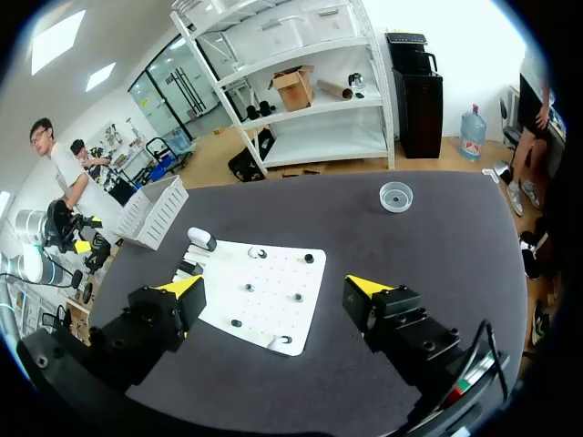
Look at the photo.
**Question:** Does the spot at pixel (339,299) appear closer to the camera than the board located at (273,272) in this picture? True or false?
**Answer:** True

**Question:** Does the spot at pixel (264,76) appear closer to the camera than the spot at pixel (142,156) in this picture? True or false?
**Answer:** True

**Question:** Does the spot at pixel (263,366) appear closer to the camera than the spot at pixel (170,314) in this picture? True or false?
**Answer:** False

